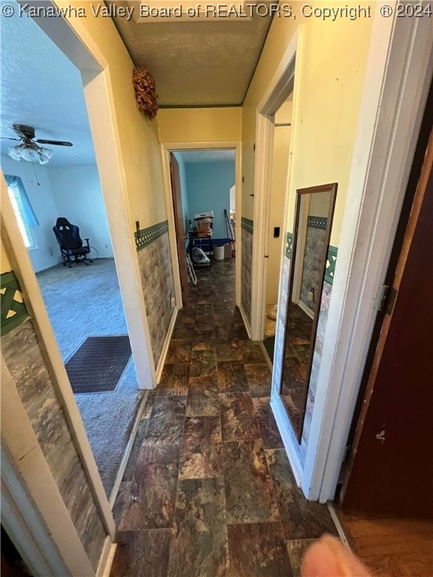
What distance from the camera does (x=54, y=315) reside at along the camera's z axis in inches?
119

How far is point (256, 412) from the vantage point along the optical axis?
1.56m

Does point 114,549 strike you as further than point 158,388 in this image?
No

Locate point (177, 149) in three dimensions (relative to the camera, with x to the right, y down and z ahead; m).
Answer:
(-0.45, -1.57, 2.48)

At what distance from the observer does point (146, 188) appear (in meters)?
1.83

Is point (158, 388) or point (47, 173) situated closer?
point (158, 388)

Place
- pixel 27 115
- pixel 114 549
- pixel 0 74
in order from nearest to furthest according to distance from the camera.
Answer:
pixel 114 549 → pixel 0 74 → pixel 27 115

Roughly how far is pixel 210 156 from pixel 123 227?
437 centimetres

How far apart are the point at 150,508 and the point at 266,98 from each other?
249 centimetres

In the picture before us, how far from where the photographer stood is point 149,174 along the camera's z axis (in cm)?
198

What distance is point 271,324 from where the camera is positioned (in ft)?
8.50

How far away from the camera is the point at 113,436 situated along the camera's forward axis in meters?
1.43

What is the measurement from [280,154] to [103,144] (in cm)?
204

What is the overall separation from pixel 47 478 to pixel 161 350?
4.84ft

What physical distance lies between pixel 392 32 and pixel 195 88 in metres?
2.01

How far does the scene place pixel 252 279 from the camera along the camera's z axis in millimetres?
2188

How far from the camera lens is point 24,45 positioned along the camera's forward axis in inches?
56.9

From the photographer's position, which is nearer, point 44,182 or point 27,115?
point 27,115

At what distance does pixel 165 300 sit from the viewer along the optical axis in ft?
7.92

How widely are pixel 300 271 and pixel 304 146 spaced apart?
23.1 inches

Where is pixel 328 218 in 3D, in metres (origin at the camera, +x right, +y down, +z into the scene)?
(0.43, -0.27, 0.84)

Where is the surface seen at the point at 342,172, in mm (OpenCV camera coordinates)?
(429, -396, 748)

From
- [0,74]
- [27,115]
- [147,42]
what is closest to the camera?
[147,42]
